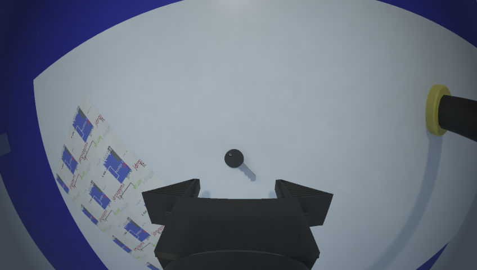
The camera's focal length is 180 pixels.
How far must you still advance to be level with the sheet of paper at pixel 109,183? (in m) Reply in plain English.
The gripper's remaining advance to be level with the sheet of paper is 0.041 meters.

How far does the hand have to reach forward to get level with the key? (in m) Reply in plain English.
The approach depth from the fingertips to the key is about 0.039 meters.

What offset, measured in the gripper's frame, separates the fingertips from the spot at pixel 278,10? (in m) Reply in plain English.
Relative to the gripper's fingertips, the spot at pixel 278,10 is positioned 0.043 meters right, 0.171 meters up and 0.053 meters forward.

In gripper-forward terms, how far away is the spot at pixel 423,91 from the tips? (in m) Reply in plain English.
Depth-wise, along the approach, the spot at pixel 423,91 lies in front of the fingers by 0.046 meters.

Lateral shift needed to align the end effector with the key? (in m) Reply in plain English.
Taken left-right from the claw, the key is located 0.001 meters right.

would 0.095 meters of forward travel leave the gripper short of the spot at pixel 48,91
No.

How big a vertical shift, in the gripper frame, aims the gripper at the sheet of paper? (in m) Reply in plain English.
In the end effector frame, the vertical misalignment between the approach axis and the sheet of paper is 0.041 meters down.

